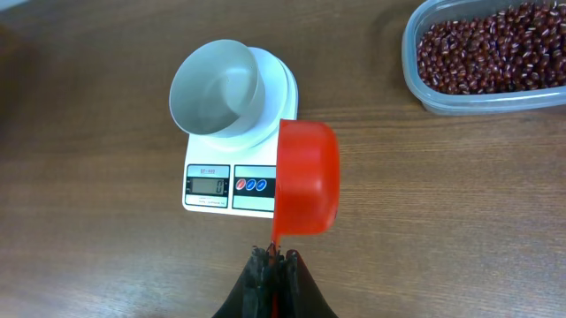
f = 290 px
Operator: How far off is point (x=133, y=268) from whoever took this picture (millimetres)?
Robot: 414
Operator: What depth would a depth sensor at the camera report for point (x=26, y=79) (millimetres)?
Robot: 642
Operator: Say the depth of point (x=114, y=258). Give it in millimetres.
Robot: 431
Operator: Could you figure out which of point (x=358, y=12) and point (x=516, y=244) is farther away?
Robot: point (x=358, y=12)
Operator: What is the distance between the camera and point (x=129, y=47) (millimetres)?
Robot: 539
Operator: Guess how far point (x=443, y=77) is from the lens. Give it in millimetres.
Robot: 274
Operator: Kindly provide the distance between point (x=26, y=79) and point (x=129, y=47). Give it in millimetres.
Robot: 306
